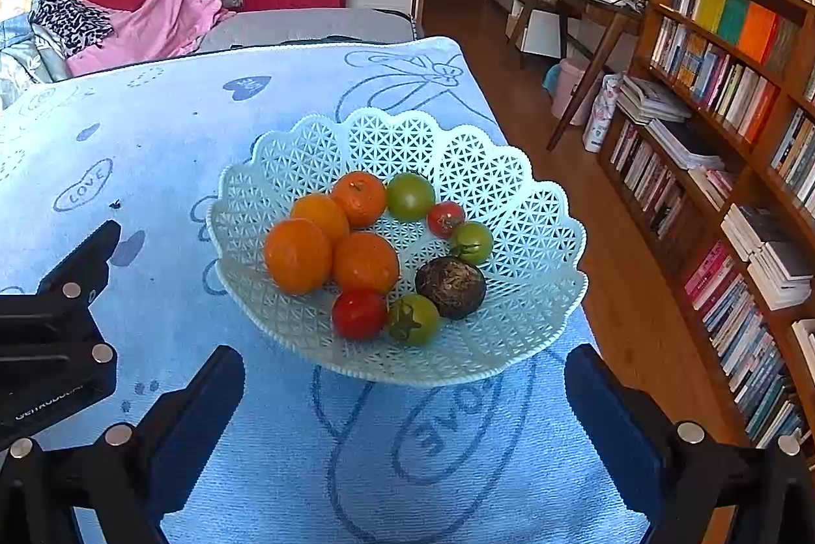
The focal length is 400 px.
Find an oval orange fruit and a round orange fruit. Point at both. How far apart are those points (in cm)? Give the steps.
Oval orange fruit: at (359, 191), depth ≈ 25.6 cm
Round orange fruit: at (298, 253), depth ≈ 20.4 cm
Offset across the image ≈ 4.6 cm
Depth offset = 25.6 − 20.4 = 5.2 cm
Distance = √(offset across the image² + depth offset²) = √(4.6² + 5.2²) = 6.9 cm
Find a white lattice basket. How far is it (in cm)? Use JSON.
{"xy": [537, 285], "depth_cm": 22.5}
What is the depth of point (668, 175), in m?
1.299
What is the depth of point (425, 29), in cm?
309.8
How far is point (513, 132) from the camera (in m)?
1.879
